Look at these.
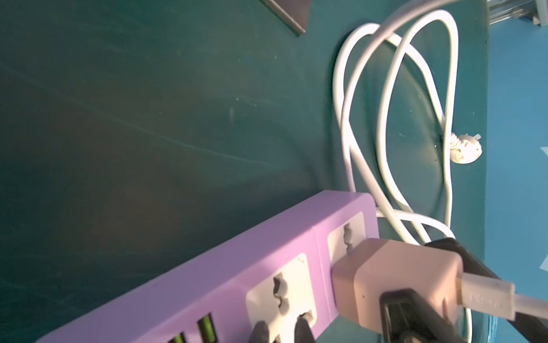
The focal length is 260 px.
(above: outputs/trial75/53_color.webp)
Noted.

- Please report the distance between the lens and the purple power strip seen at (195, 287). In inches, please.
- approx. 3.5 in
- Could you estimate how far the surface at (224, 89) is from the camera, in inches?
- approx. 4.7 in
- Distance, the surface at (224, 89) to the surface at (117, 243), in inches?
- approx. 2.8 in
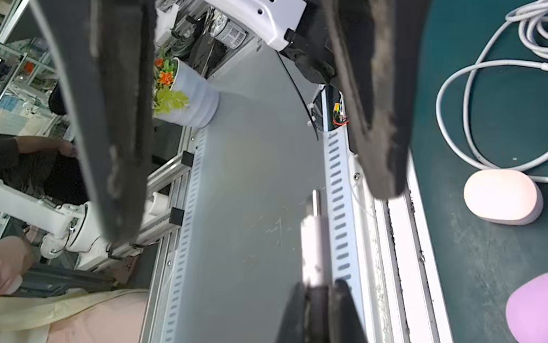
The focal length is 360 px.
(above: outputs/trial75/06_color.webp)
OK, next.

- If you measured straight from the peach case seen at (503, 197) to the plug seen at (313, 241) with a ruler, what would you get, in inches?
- approx. 10.8 in
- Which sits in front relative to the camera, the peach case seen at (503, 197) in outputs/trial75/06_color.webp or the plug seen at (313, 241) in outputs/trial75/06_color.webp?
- the plug
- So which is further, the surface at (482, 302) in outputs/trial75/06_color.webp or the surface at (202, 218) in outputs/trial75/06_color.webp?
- the surface at (202, 218) in outputs/trial75/06_color.webp
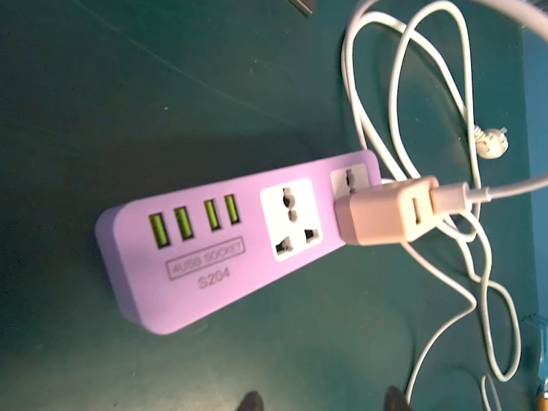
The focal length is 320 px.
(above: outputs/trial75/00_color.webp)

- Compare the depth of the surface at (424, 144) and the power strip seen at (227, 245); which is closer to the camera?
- the power strip seen at (227, 245)
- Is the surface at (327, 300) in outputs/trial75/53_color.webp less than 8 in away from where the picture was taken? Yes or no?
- yes
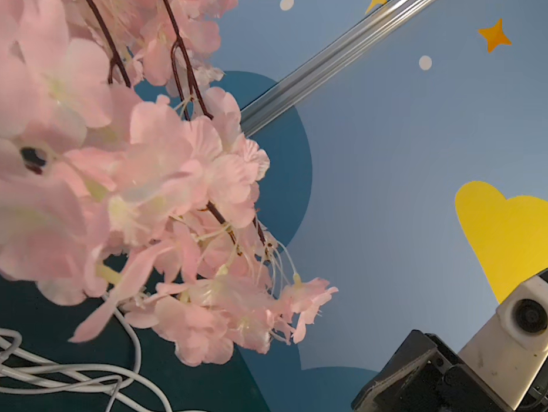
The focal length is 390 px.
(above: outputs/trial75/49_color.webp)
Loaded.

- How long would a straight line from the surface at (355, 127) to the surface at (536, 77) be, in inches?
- approx. 13.8 in
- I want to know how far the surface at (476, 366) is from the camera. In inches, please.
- approx. 8.9 in
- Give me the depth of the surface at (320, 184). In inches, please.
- approx. 32.4 in
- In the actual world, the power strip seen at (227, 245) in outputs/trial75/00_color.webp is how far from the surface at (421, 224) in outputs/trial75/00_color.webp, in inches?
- approx. 3.7 in
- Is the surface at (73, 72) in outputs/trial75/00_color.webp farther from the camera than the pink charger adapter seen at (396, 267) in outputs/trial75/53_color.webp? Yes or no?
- yes
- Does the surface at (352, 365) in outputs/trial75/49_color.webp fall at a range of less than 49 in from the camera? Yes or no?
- yes
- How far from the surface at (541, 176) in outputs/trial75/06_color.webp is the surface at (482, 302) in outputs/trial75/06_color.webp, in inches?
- approx. 4.4 in
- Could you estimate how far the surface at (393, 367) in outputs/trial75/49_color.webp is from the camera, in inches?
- approx. 9.0 in
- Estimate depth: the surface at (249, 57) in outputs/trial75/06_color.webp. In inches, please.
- approx. 31.7 in
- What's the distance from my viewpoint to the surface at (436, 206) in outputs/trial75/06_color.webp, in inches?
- approx. 14.3 in
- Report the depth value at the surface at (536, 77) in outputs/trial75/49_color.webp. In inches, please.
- approx. 27.5 in
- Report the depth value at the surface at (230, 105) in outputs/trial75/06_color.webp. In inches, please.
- approx. 31.0 in
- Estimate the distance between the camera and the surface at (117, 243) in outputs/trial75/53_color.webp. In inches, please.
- approx. 3.6 in
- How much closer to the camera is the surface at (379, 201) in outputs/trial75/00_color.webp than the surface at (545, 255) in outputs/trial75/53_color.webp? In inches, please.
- 11.6 in
